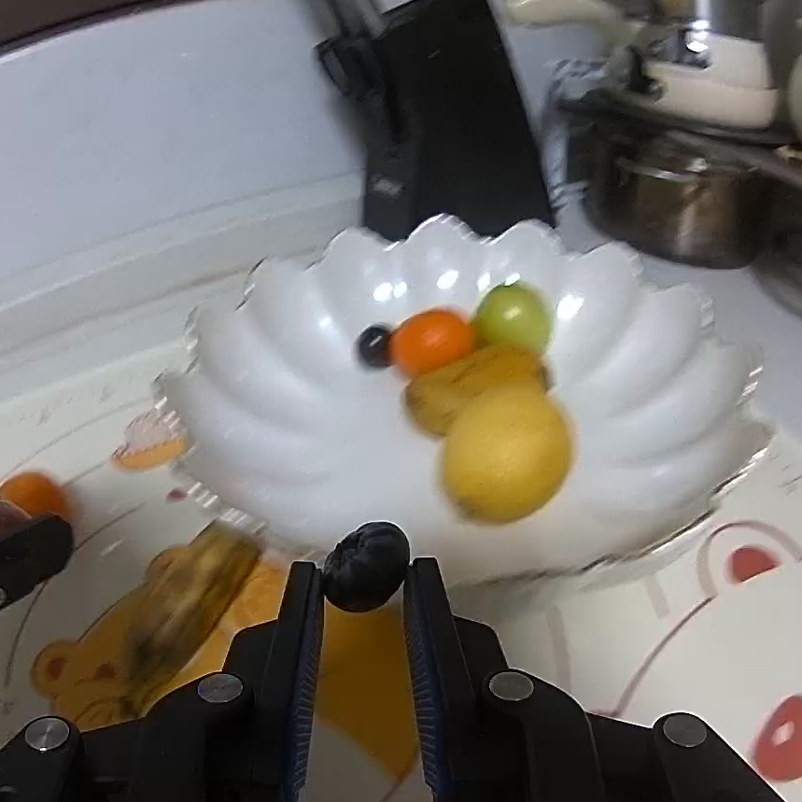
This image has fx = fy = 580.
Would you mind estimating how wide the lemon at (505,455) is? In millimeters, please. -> Looks like 57 mm.
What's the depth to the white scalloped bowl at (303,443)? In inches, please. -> Depth: 11.9 in.
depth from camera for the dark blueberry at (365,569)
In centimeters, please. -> Roughly 11.3 cm from the viewpoint.
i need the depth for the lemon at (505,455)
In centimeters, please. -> Close to 22.0 cm.
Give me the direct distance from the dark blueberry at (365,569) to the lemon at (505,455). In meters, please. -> Just about 0.122 m.
